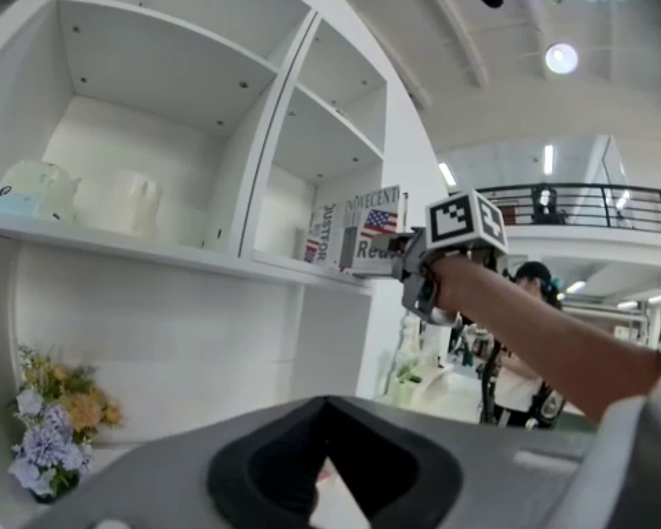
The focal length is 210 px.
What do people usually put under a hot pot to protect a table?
A trivet
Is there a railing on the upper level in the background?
Yes, there is a dark railing up there.
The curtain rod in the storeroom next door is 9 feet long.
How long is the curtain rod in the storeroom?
9 feet
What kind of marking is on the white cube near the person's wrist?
Black-and-white square marker pattern
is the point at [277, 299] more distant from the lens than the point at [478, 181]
No
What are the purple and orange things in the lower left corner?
Flowers
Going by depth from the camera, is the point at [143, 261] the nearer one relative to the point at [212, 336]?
Yes
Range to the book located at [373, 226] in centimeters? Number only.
38.6
